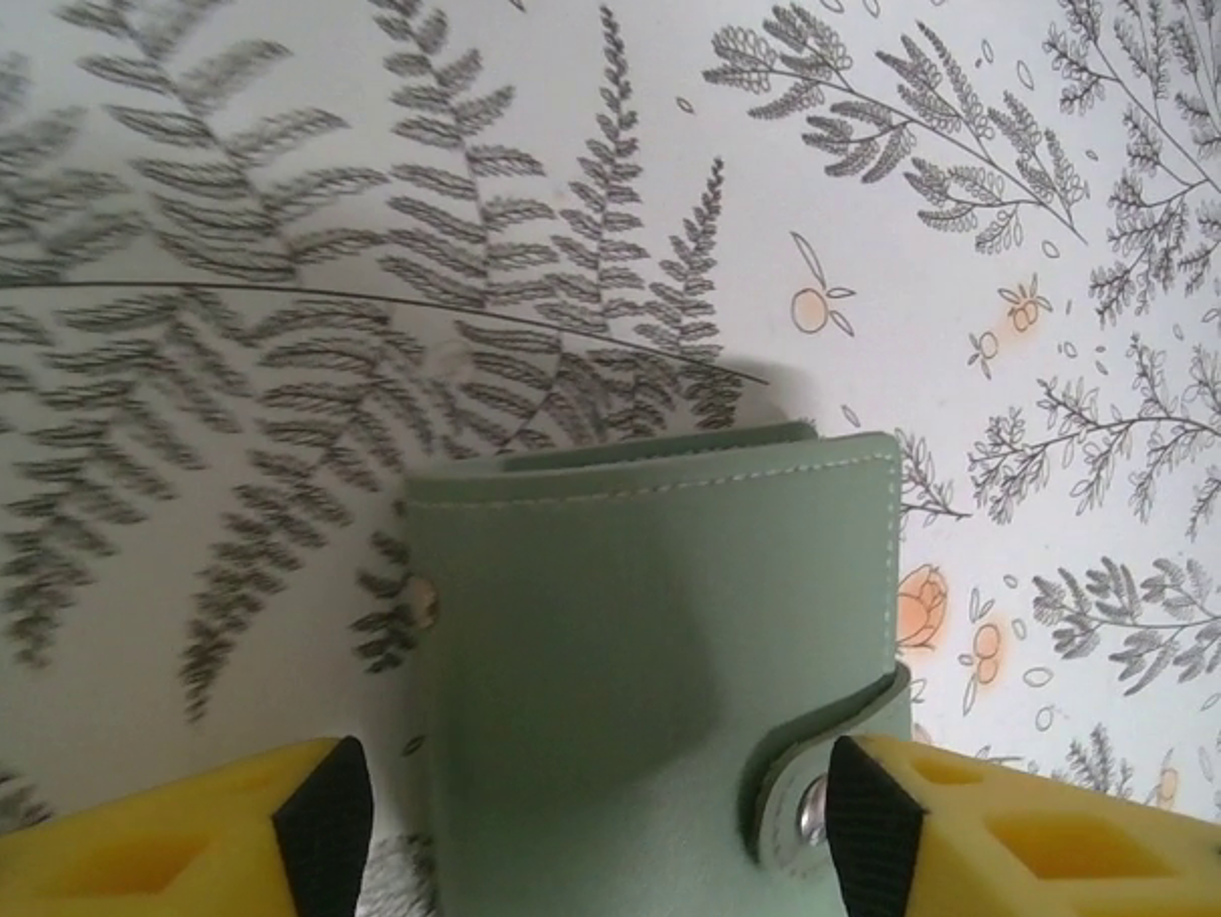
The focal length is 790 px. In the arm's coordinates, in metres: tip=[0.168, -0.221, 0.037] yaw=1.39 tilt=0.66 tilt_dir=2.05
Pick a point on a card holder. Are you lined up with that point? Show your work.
Card holder: at (637, 666)
Going straight down, the gripper lands at: (574, 756)
Offset right in the picture ~ 0.008 m
Offset up in the picture ~ 0.011 m
Picture right, in the arm's axes = (cos(yaw), sin(yaw)) = (cos(1.39), sin(1.39)) = (0.180, 0.984)
Picture up, in the arm's axes = (-sin(yaw), cos(yaw)) = (-0.984, 0.180)
Move = offset right * picture right + offset up * picture up = 0.008 * (0.180, 0.984) + 0.011 * (-0.984, 0.180) = (-0.009, 0.010) m
New position = tip + move = (0.168, -0.221) + (-0.009, 0.010) = (0.159, -0.211) m
Distance to move = sqrt((-0.009)**2 + 0.010**2) = 0.013 m
Lined up (within 0.02 m)? 0.013 < 0.02, so yes
